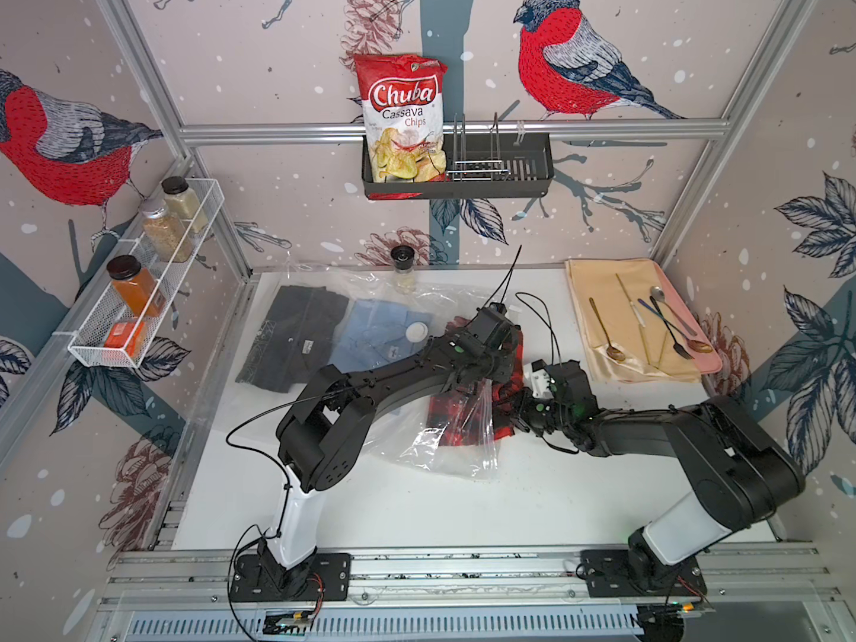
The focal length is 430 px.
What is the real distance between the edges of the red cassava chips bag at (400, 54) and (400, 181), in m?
0.233
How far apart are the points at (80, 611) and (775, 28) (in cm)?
157.5
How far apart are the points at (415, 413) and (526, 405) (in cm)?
25.0
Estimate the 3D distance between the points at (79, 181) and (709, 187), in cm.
130.7
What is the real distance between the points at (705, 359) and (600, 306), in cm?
26.4
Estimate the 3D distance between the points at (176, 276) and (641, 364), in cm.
101.2
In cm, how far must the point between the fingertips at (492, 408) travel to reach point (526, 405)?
10.6
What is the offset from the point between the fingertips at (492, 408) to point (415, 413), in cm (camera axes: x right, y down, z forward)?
-16.6, 1.8, 2.7
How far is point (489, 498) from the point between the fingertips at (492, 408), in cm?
17.8
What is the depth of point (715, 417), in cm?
53.6
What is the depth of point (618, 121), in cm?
97.2
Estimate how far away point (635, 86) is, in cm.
92.1
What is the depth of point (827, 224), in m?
0.741
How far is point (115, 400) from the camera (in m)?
0.780
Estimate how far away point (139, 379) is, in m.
0.848
